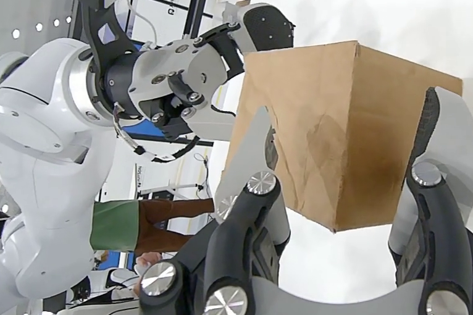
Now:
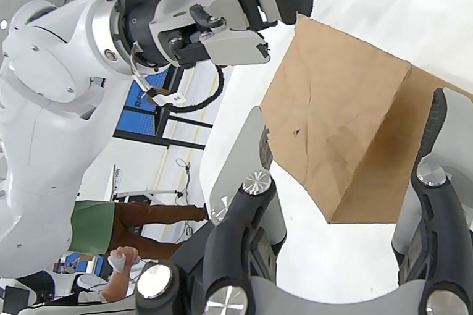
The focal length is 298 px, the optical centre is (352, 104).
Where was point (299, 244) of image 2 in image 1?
[294, 254]
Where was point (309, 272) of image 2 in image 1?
[303, 281]
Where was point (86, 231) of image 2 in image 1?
[113, 231]
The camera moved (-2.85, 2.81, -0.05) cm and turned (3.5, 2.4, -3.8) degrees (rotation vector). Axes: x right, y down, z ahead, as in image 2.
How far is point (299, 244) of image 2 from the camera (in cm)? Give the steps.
Same point in image 1: (294, 254)
Lens distortion: small
Without the rotation = (294, 254) rotated by (-3.5, -2.4, 3.8) degrees = (268, 274)
Disparity in x = 268 − 299 = -31 px
Pixels from centre = 268 − 352 = -84 px
Depth = (focal length × move right − pixels from centre × move ahead) / disparity = (298 × (-2.85) − (-84) × (-0.05)) / (-31) = (-849.3 − 4.2) / (-31) = -853.5 / (-31) = 27.5 cm
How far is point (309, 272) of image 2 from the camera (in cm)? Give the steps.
Same point in image 1: (303, 281)
Lens distortion: small
Without the rotation = (303, 281) rotated by (-3.5, -2.4, 3.8) degrees = (275, 304)
Disparity in x = 275 − 309 = -34 px
Pixels from centre = 275 − 352 = -77 px
Depth = (focal length × move right − pixels from centre × move ahead) / disparity = (298 × (-2.85) − (-77) × (-0.05)) / (-34) = (-849.3 − 3.85) / (-34) = -853.15 / (-34) = 25.1 cm
